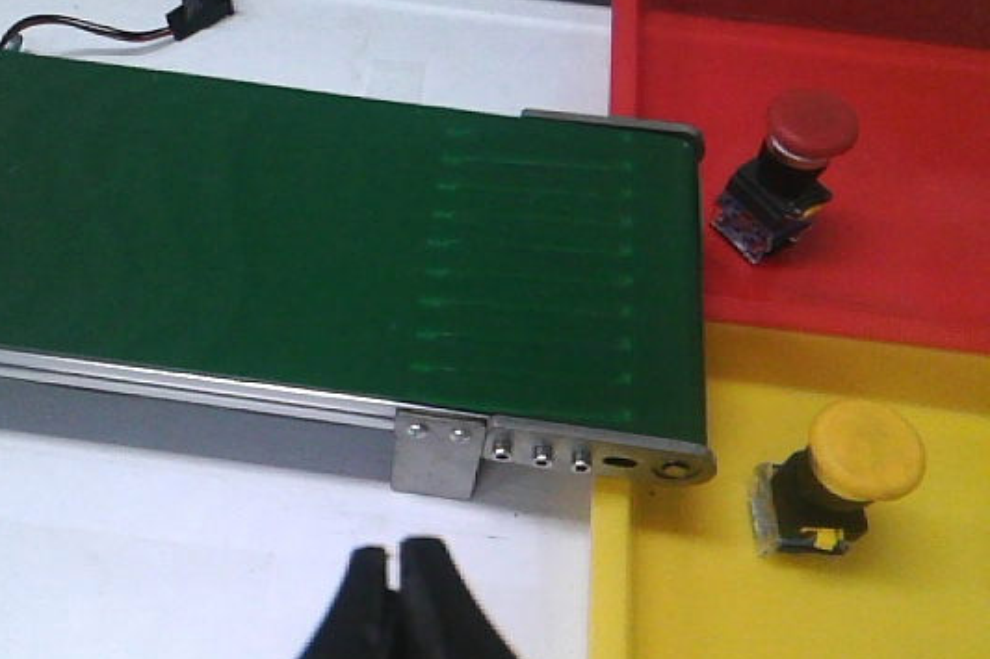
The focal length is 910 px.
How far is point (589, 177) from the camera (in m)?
0.381
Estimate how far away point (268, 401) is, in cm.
33.3
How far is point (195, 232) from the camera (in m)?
0.364
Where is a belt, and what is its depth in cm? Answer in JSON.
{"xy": [247, 236], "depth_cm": 36.3}
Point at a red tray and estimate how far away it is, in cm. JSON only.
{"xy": [898, 236], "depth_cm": 45.2}
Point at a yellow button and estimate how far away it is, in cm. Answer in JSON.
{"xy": [859, 459], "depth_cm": 30.9}
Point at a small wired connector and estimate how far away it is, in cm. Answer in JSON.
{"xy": [195, 6], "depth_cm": 52.0}
